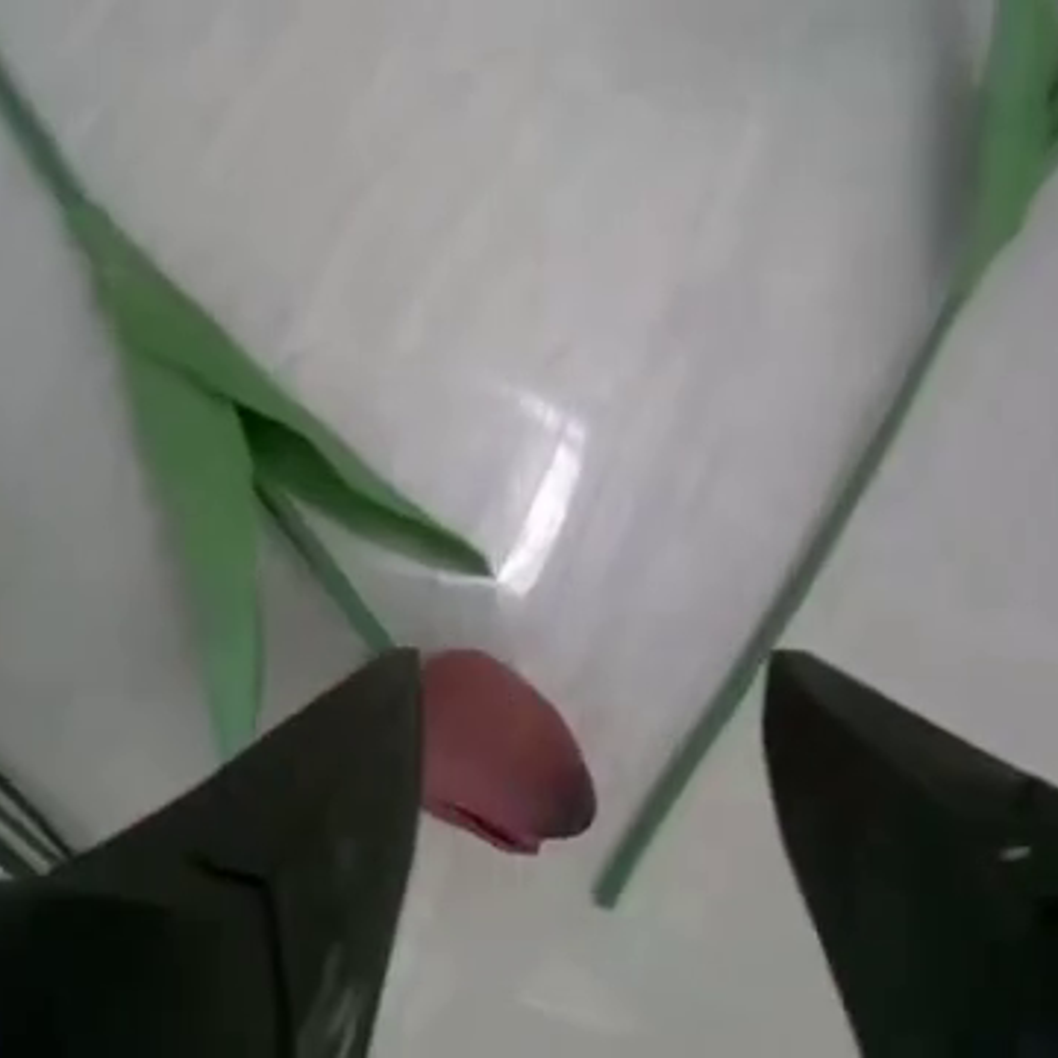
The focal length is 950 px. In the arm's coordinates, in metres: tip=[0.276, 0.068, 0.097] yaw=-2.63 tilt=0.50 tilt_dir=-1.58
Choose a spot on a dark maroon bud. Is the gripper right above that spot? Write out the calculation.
Dark maroon bud: pixel (504, 753)
Going straight down, the gripper lands at: (446, 652)
Error right in the picture ≈ 0.008 m
Error up in the picture ≈ -0.018 m
Picture right, in the arm's axes = (cos(yaw), sin(yaw)) = (cos(-2.63), sin(-2.63)) = (-0.872, -0.490)
Picture up, in the arm's axes = (-sin(yaw), cos(yaw)) = (0.490, -0.872)
Move = error right × picture right + error up × picture up = 0.008 × (-0.872, -0.490) + (-0.018) × (0.490, -0.872) = (-0.016, 0.012) m
Target = tip + move = (0.276, 0.068) + (-0.016, 0.012) = (0.260, 0.080) m
Distance to move = √((-0.016)² + 0.012²) = 0.02000 m
Lined up (within 0.02 m)? 0.02000 ≥ 0.02, so no
